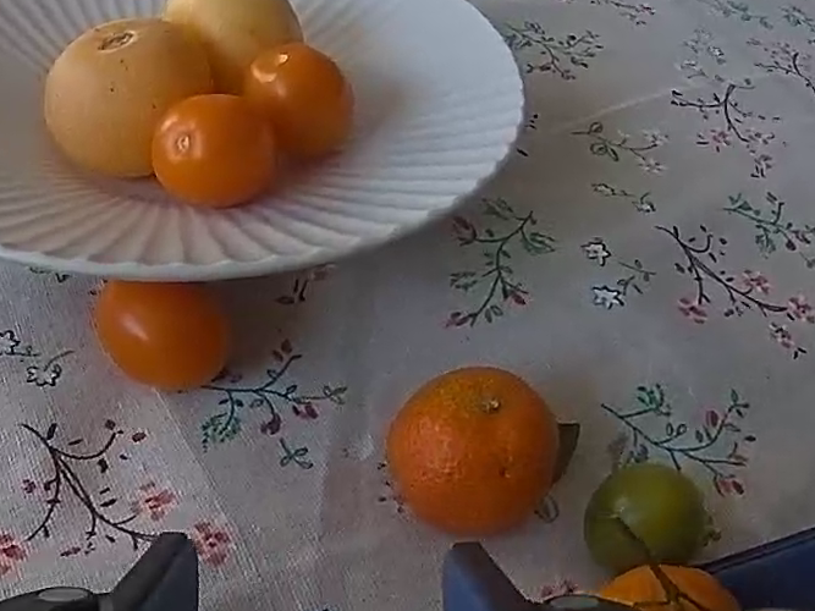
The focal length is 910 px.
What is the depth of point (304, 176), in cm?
26.1
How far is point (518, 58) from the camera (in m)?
0.358
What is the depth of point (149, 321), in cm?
21.3
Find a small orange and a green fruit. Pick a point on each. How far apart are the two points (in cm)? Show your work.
Small orange: at (209, 143), depth ≈ 23.2 cm
Green fruit: at (650, 513), depth ≈ 18.8 cm
Offset in the image plane ≈ 13.5 cm
Depth offset = 23.2 - 18.8 = 4.4 cm
Total distance = sqrt(offset in the image plane^2 + depth offset^2) = sqrt(13.5^2 + 4.4^2) = 14.2 cm
